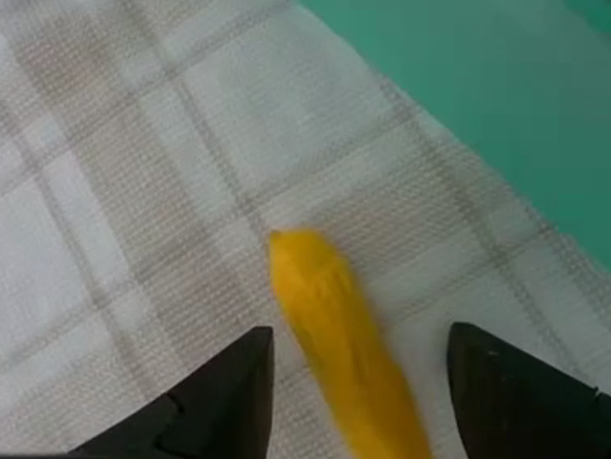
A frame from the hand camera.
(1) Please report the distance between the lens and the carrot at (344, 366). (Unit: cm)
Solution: 10.1 cm
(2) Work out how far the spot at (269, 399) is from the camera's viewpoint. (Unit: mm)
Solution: 96 mm
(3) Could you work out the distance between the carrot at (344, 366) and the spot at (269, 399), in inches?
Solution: 0.6 in
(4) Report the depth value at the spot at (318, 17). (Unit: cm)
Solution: 11.8 cm
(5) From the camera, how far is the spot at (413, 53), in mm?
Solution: 115 mm
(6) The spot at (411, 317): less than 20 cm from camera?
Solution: Yes
